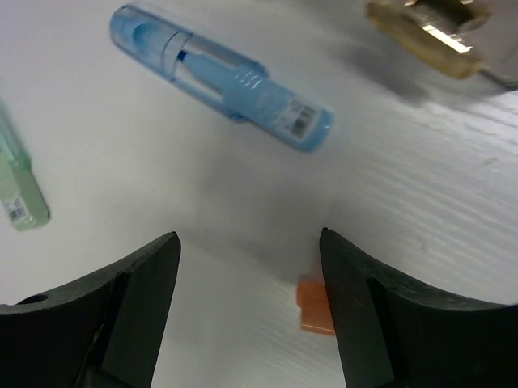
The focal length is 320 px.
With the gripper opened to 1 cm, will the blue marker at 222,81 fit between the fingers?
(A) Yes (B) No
(B) No
